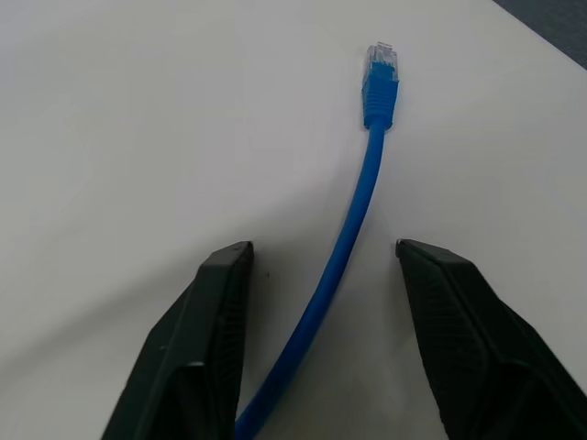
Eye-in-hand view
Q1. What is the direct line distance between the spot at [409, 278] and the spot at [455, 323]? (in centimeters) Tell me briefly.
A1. About 1.9 centimeters apart.

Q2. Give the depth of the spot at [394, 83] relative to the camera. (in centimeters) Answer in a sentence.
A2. That's 11.5 centimeters.

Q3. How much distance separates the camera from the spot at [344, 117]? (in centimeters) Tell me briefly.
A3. Close to 12.1 centimeters.

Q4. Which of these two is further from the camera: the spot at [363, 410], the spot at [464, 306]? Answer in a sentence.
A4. The spot at [363, 410], it's more distant.

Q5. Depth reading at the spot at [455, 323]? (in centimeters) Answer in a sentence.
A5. The camera is 6.8 centimeters from the spot at [455, 323].

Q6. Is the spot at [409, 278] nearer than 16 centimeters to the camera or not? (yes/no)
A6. Yes

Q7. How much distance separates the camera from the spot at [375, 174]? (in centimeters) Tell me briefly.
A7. Roughly 10.4 centimeters.

